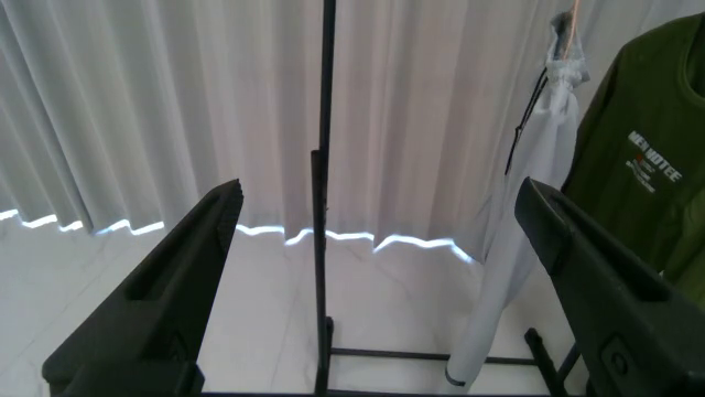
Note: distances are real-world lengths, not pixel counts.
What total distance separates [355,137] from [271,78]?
39.1 centimetres

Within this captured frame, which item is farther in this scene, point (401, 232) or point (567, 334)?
point (401, 232)

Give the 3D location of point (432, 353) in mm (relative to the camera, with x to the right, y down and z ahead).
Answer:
(268, 504, 1175)

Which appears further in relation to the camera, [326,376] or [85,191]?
[85,191]

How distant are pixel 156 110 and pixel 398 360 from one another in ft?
4.189

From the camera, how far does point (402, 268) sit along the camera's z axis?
4.968ft

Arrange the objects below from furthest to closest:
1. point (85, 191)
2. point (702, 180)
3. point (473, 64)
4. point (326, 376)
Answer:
point (85, 191)
point (473, 64)
point (326, 376)
point (702, 180)

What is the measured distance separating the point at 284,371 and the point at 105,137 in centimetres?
115.8

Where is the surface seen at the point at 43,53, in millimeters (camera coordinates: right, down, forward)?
(-1109, -531, 1269)

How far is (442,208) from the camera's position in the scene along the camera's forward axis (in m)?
1.614

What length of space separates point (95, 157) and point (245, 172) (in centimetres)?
62.5

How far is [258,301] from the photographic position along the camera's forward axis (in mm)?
1330

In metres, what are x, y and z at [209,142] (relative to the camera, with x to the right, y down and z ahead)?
(-0.588, -0.240, 1.484)

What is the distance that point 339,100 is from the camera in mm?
1373

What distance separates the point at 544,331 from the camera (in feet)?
4.165

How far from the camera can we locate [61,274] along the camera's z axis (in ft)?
4.552

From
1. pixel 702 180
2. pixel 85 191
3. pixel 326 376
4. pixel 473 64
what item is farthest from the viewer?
pixel 85 191

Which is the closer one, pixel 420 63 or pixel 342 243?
pixel 420 63

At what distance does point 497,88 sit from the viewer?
131.5 centimetres

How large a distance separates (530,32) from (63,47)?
1633mm

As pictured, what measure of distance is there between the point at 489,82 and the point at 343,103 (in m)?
0.548

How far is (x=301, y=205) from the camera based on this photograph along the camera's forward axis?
1632 mm

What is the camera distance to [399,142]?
146.3cm
